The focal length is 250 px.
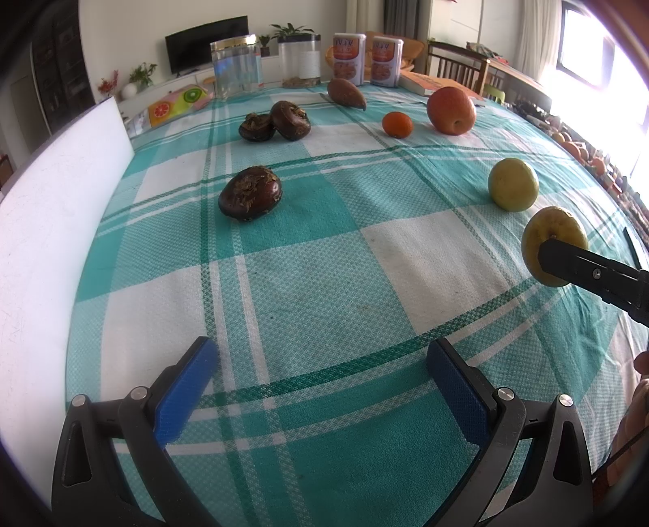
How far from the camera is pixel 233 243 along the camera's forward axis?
5.88 inches

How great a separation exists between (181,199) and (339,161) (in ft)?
0.46

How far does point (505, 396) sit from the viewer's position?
5.9cm

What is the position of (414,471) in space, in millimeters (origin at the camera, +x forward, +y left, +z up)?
(75, -40, -87)

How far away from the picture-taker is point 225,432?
87mm

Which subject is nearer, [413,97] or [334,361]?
[334,361]

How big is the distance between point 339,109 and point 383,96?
14.0 cm

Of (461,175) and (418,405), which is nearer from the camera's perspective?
(418,405)

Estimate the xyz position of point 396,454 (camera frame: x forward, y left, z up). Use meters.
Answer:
(0.081, -0.032, -0.078)

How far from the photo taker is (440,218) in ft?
0.54

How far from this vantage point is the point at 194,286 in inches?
5.14

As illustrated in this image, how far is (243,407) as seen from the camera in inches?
3.72

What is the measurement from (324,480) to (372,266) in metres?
0.11

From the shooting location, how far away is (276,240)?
5.92 inches

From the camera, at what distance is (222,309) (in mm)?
123

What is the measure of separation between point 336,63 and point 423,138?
29.3 cm

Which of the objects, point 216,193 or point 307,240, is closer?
point 307,240
